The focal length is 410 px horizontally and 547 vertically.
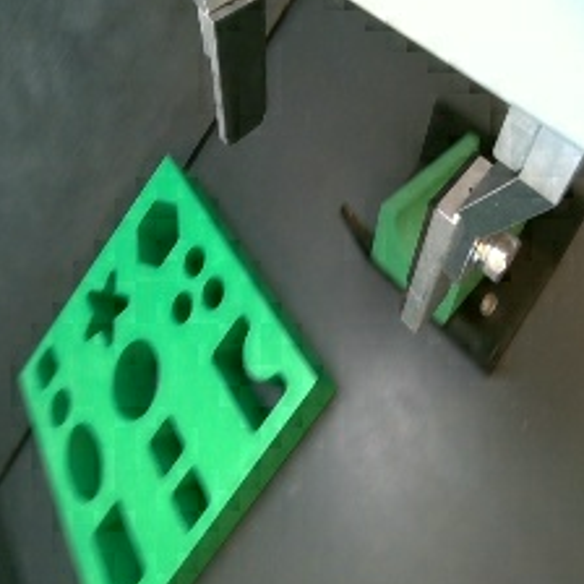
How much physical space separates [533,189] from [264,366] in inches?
9.34

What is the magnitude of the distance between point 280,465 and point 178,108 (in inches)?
11.38

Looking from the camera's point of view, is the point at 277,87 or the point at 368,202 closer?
the point at 368,202

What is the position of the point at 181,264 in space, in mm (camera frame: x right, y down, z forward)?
(-98, -18, 361)

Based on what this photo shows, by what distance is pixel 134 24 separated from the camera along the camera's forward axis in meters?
0.400

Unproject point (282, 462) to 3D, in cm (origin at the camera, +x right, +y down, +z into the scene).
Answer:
(-0.8, 10.7, 34.1)

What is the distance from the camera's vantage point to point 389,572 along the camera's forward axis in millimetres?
293

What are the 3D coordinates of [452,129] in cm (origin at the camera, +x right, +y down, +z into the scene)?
(12.3, -9.4, 30.9)

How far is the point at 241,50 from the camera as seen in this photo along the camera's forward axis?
0.490 feet

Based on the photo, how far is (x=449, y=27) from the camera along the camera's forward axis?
0.235 feet

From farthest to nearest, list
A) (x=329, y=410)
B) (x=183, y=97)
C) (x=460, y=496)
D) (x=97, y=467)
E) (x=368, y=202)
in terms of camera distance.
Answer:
(x=183, y=97), (x=97, y=467), (x=368, y=202), (x=329, y=410), (x=460, y=496)

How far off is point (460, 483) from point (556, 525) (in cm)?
5.9

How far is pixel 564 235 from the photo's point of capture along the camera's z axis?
274 mm

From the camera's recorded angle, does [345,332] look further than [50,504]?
No

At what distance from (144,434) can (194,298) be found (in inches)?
3.69

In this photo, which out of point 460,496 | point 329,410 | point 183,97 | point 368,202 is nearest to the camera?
point 460,496

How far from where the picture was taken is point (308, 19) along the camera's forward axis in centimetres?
42.4

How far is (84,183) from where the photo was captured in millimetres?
421

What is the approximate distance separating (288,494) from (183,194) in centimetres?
21.9

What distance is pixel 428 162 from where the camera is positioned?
13.12 inches

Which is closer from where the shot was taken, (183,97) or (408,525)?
(408,525)

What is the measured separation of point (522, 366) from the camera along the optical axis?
0.286m

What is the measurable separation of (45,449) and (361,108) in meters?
0.380
